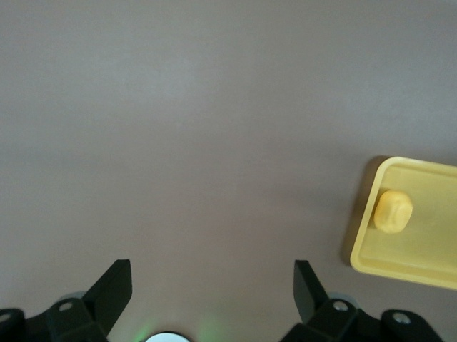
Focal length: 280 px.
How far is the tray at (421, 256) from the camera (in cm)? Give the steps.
True span ~ 25.9 cm
Edges: (401, 279), (423, 161)
Span in the image = sqrt((423 - 401)**2 + (279 - 161)**2) = 120 px
Distance from the camera = focal length * true span / span in the image = 280 * 25.9 / 120 = 60.4 cm
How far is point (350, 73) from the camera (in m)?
0.530
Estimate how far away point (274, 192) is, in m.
0.591
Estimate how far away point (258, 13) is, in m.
0.520
